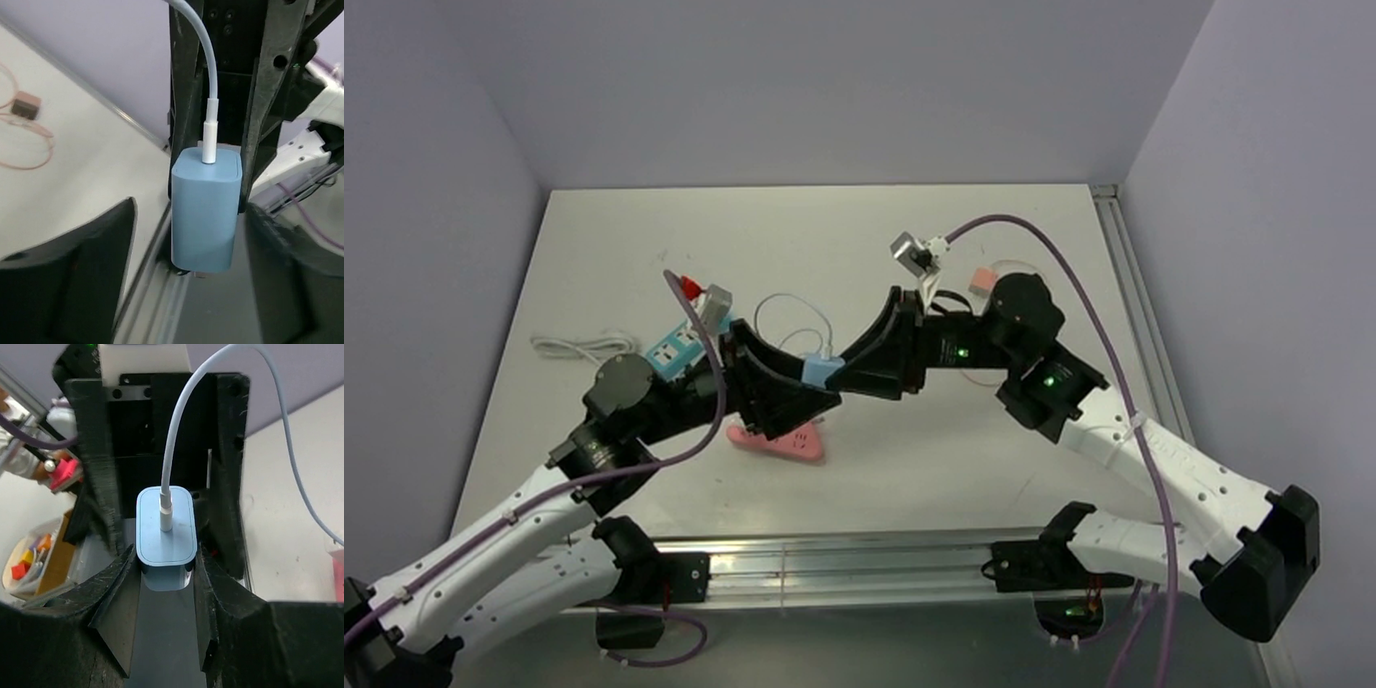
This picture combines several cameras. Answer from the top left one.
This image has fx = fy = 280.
How far the fingers are from the plug at (207, 211), in metres? A rough figure will do.
=> 0.04 m
